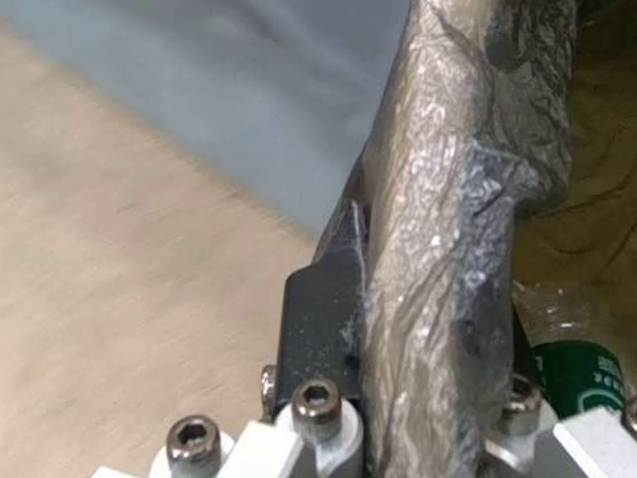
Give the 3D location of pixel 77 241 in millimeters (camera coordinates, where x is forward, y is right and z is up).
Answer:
(686, -253, -2)

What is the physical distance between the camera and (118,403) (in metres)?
0.585

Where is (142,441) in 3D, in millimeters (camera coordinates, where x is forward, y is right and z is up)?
(562, -150, -130)

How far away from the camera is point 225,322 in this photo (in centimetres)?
61.5

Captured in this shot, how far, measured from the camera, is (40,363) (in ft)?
2.027

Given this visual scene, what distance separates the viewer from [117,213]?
708 millimetres

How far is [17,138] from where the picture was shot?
793 mm

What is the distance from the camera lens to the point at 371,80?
489mm

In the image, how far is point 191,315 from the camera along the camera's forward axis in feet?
2.040

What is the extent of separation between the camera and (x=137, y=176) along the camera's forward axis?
72.1cm

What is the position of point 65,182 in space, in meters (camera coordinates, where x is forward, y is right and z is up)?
(0.750, -0.292, 0.050)

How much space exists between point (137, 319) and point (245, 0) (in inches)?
10.67

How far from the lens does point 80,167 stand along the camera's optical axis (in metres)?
0.756
